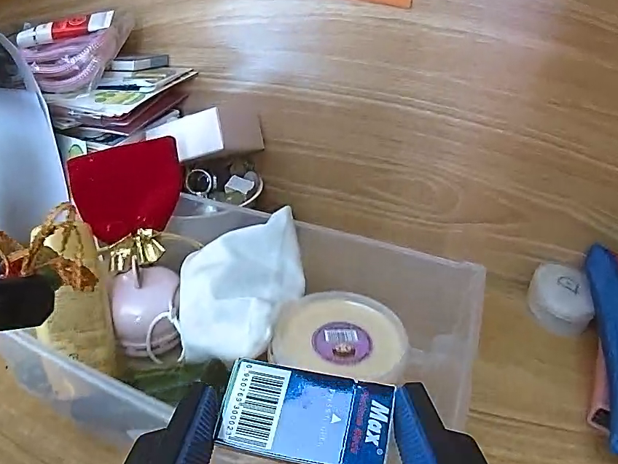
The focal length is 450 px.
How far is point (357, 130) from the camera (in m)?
0.349
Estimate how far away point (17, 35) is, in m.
0.297
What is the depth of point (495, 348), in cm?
30.8
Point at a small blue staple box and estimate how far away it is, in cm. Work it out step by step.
Pixel: (299, 416)
Endpoints: (223, 402), (390, 433)
Apparent span = √((390 − 223)² + (433 − 402)²) = 170 px
Actual span ≈ 4.6 cm
Depth = focal length × actual span ÷ apparent span = 450 × 4.6 ÷ 170 = 12.2 cm
